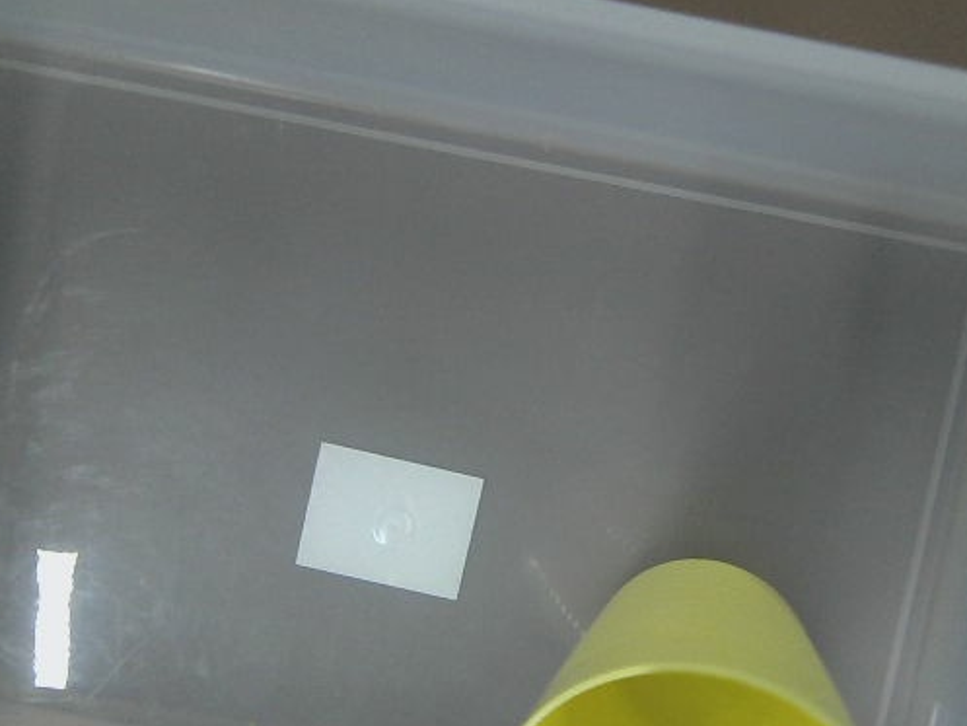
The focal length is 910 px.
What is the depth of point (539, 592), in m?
0.250
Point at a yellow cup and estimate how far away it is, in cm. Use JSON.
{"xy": [689, 703], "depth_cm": 24.0}
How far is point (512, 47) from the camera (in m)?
0.168
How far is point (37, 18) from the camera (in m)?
0.228
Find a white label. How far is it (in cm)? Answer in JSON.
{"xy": [390, 520], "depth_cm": 24.8}
